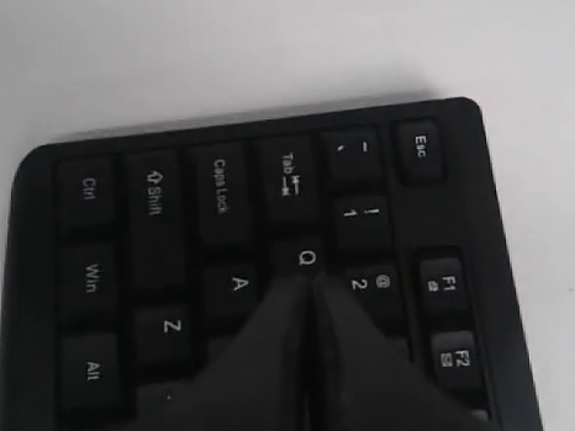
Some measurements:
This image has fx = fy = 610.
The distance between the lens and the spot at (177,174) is 0.174 metres.
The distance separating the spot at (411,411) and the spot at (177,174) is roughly 0.119 metres.
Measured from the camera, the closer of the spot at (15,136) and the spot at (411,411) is the spot at (411,411).
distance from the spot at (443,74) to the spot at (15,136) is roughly 0.139 metres
